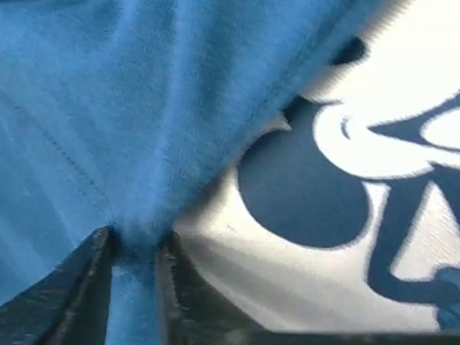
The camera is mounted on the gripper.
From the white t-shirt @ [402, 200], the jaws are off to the left as seen in the photo.
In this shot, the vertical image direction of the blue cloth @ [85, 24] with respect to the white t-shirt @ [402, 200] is up.
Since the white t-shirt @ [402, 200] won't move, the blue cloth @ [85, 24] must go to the right in the image to meet it.
